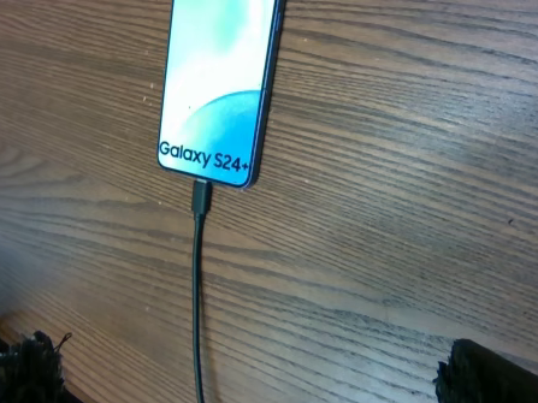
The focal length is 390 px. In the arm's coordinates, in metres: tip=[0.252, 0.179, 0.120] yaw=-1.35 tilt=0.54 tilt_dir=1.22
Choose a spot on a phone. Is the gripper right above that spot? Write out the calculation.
Phone: at (224, 30)
Going straight down, the gripper lands at: (371, 248)
Error right in the image ≈ -0.088 m
Error up in the image ≈ 0.121 m
Image right, in the arm's axes = (cos(yaw), sin(yaw)) = (cos(-1.35), sin(-1.35)) = (0.219, -0.976)
Image up, in the arm's axes = (-sin(yaw), cos(yaw)) = (0.976, 0.219)
Move = error right × image right + error up × image up = -0.088 × (0.219, -0.976) + 0.121 × (0.976, 0.219) = (0.099, 0.112) m
Goal = tip + move = (0.252, 0.179) + (0.099, 0.112) = (0.351, 0.291) m
Distance to move = √(0.099² + 0.112²) = 0.149 m
Lined up (within 0.02 m)? 0.149 ≥ 0.02, so no
